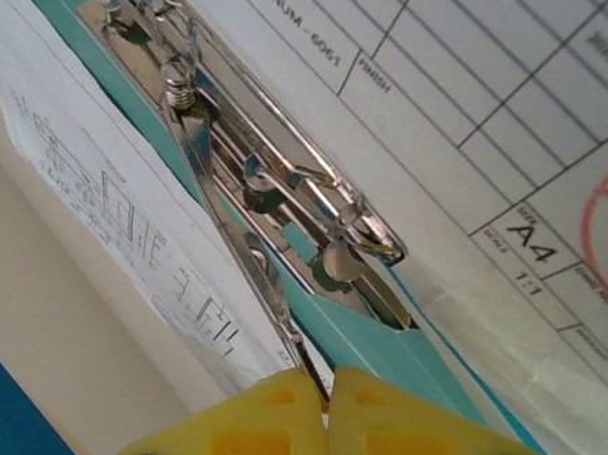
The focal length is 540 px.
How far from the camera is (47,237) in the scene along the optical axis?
0.679m

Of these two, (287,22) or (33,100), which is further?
(33,100)

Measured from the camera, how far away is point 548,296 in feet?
0.233

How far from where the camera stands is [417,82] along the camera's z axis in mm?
64

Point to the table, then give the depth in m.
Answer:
(531, 39), 0.050 m

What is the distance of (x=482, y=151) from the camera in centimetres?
6.3

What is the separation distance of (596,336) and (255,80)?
67 millimetres

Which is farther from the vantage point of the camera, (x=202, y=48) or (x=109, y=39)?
(x=109, y=39)

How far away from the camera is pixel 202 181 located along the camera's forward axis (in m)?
0.130

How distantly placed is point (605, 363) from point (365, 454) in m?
0.035

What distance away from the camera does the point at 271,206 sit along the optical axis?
0.118 meters

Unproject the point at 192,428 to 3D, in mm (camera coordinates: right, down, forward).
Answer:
(-14, 26, 71)

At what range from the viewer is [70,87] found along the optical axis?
0.642 ft

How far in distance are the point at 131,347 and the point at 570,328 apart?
27.28 inches

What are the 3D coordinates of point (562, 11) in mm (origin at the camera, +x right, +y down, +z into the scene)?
(23, -19, 46)

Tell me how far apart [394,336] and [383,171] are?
4.7 cm

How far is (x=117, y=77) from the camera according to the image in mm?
152

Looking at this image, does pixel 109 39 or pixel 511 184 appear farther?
pixel 109 39
